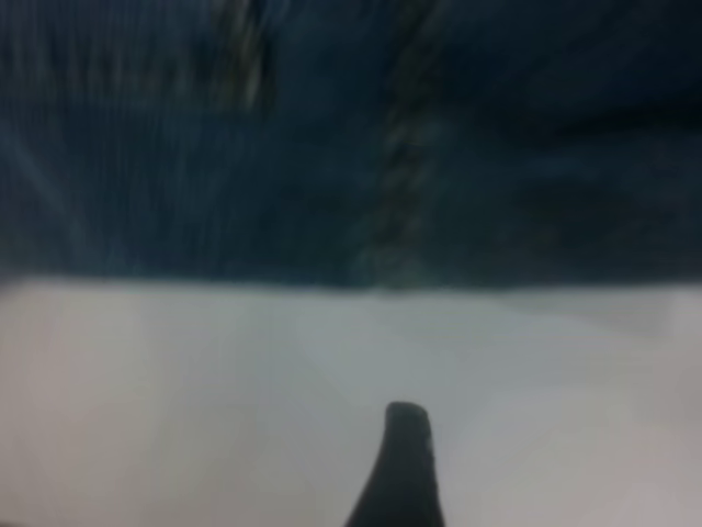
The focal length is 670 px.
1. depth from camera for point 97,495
That's 33.9 centimetres.
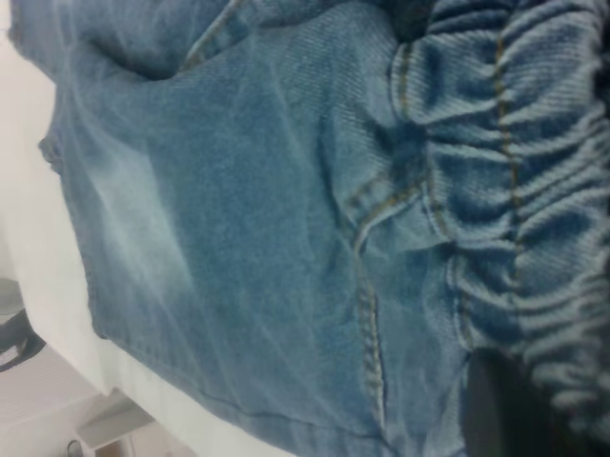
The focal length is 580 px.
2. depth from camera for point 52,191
That's 55.9 centimetres.
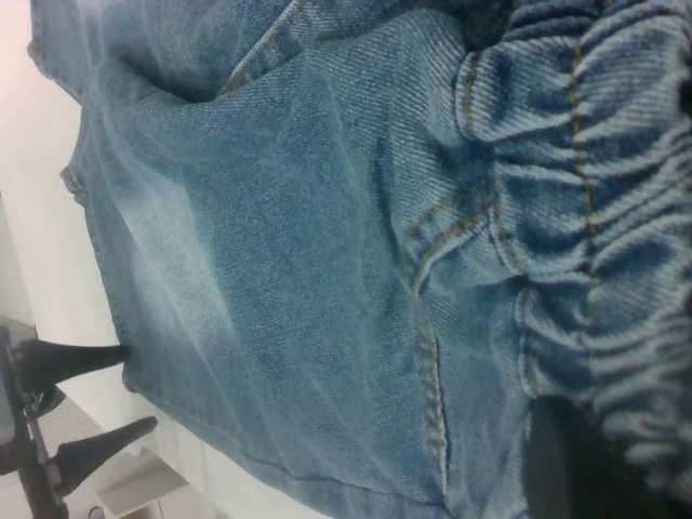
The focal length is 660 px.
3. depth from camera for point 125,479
That's 314.8 centimetres.
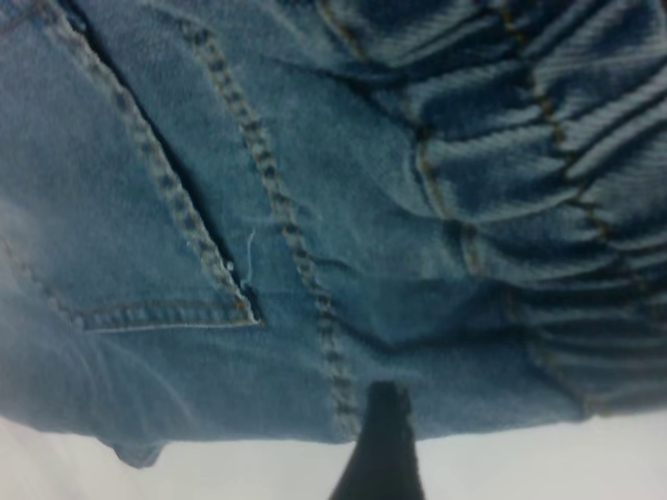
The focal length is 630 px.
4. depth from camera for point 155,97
That's 17.8 centimetres.
